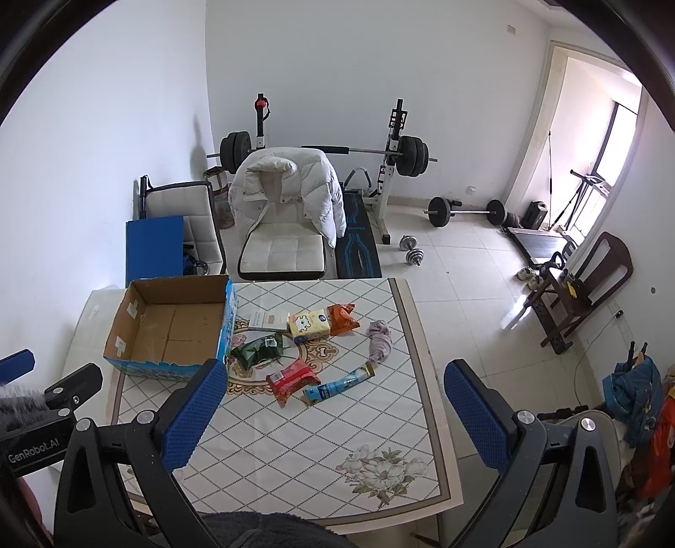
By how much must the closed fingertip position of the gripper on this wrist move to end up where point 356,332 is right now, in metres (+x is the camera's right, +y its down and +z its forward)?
(0.053, 0.082, 0.525)

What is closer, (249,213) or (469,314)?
(249,213)

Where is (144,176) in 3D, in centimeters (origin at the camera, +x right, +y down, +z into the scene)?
(-87.7, -50.2, 87.9)

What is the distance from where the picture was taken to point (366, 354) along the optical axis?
616 millimetres

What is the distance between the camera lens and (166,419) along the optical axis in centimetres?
7.0

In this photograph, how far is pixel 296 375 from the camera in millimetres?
539

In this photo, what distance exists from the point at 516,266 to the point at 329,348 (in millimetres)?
2177

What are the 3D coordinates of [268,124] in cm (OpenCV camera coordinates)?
(-52.8, -127.3, 171.6)

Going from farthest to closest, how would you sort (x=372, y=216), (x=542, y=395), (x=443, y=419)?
(x=372, y=216) > (x=542, y=395) > (x=443, y=419)

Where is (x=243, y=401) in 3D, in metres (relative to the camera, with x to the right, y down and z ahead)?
(-0.204, 0.257, 0.512)

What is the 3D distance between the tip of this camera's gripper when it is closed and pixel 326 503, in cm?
46.8

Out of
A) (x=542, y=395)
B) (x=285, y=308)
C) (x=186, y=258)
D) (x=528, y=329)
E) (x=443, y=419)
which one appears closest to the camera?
(x=443, y=419)

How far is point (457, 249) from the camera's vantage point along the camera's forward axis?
2.026 metres

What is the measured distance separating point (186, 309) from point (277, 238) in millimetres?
744

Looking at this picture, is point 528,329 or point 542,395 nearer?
point 542,395

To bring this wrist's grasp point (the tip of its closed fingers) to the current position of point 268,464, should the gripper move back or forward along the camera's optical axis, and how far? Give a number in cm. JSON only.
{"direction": "forward", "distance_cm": 29.7}

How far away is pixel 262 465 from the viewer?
1.389 ft

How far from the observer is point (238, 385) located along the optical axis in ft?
1.754

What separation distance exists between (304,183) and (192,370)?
1.042 m

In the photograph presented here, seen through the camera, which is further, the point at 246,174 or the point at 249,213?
the point at 249,213

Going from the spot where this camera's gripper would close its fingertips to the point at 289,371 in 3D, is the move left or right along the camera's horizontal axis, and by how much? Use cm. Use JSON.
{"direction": "left", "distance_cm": 10.3}

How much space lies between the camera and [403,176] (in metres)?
2.176

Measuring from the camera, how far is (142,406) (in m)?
0.454

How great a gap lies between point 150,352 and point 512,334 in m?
1.980

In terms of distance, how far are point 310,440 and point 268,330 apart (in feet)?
0.952

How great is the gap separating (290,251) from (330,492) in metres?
1.054

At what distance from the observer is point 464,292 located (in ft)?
5.626
